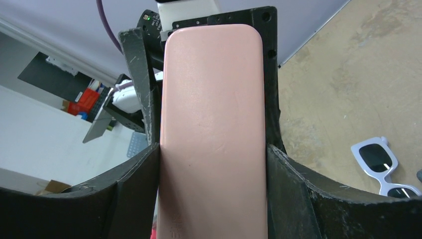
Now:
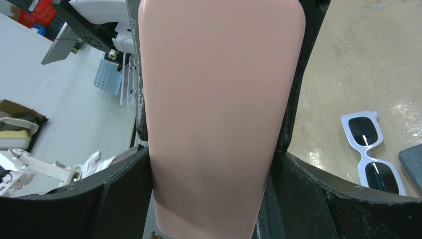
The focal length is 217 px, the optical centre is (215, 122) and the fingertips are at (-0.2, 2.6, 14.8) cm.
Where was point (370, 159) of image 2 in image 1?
[391, 184]
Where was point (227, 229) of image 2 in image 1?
out of view
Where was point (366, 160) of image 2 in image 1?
[386, 186]
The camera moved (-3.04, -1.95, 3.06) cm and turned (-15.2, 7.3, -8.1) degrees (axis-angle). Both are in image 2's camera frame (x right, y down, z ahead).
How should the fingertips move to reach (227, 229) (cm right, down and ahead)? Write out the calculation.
Match in image 1: out of view, so can't triangulate
Depth by eye ≈ 13.3 cm
Right of the camera = (x - centre x) · depth / focal length = (227 - 215) · 13.3 / 217 = 0.7 cm
Down from the camera = (y - centre y) · depth / focal length = (229 - 122) · 13.3 / 217 = 6.6 cm
From the fingertips = (right, down, depth) - fingertips = (0.7, 6.6, 13.3) - (-0.2, 2.6, 14.8) = (0.9, 4.0, -1.5) cm
If I closed now, would that point be between the fingertips? maybe
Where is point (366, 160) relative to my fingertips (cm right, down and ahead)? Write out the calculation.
Match in image 1: (386, 186)
Lens distortion: small
Corrected for the turn = (386, 186) rotated by (15.2, -7.3, 8.1) degrees = (333, 143)
Disparity in x = 333 - 366 = -33 px
Pixels from centre = 333 - 215 = 118 px
Depth = (focal length · move right - pixels from centre · move ahead) / disparity = (217 · (-3.04) - 118 · 3.06) / (-33) = (-659.68 - 361.08) / (-33) = -1020.76 / (-33) = 30.9 cm
Right of the camera ≈ 21.8 cm
Down from the camera ≈ 5.4 cm
From the fingertips = (right, down, depth) - fingertips = (21.8, 5.4, 30.9) - (-0.2, 2.6, 14.8) = (22.0, 2.8, 16.1) cm
If I closed now, would that point be between the fingertips? no
